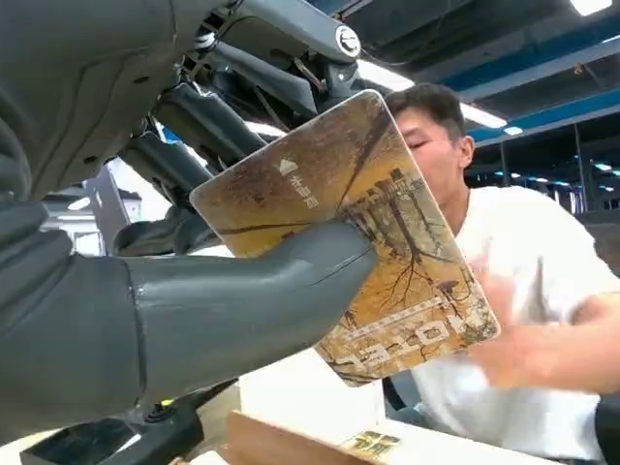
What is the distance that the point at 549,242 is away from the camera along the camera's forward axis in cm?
64.6

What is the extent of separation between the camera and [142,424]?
1.576 feet

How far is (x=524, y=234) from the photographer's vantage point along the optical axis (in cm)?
66.6

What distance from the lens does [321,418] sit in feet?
1.524

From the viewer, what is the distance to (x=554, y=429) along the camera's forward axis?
2.123ft

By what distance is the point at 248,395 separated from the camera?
1.347 feet

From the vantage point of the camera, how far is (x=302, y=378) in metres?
0.456

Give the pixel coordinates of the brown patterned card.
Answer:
(379, 243)

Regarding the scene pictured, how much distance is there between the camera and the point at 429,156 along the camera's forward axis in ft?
2.205
